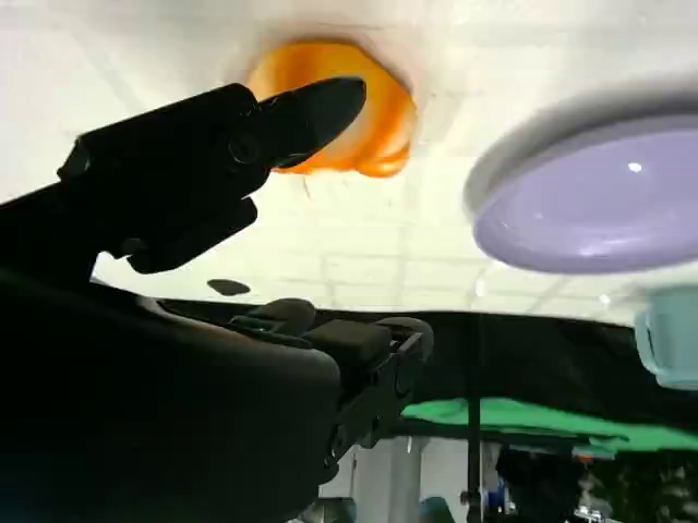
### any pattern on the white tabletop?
Faint grid-like lines

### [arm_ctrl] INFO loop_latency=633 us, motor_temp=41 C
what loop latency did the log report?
The log reported a loop latency of 633 us.

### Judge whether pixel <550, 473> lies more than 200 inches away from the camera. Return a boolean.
false

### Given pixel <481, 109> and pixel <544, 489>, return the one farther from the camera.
pixel <544, 489>

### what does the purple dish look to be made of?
Smooth, glossy plastic or ceramic

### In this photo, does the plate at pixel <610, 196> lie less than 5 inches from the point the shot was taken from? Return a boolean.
false

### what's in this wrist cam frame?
A black gripper is over a white table with an orange and whitish object near its fingertip, a light purple dish and part of a pale blue-green cup-like item, with a cluttered room beyond the table edge.

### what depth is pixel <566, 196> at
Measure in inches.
11.9 inches

